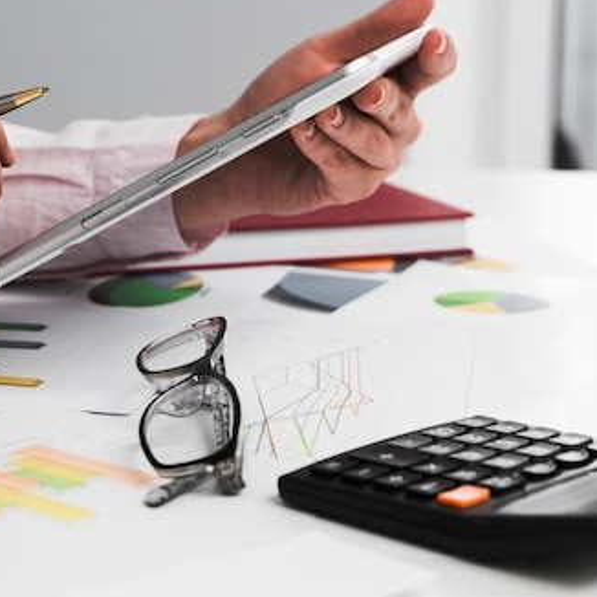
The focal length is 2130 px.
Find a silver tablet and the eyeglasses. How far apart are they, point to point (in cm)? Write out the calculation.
Silver tablet: at (108, 209), depth ≈ 78.9 cm
Eyeglasses: at (191, 412), depth ≈ 72.5 cm
Offset in the image plane ≈ 7.5 cm
Depth offset = 78.9 - 72.5 = 6.4 cm
Straight-line distance = √(offset in the image plane² + depth offset²) = √(7.5² + 6.4²) = 9.9 cm
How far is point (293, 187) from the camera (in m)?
0.947
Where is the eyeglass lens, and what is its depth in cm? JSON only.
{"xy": [189, 422], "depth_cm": 72.2}
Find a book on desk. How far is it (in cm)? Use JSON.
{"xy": [339, 235], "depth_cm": 104.1}
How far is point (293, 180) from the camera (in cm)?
94.7
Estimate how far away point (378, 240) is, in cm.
104.8
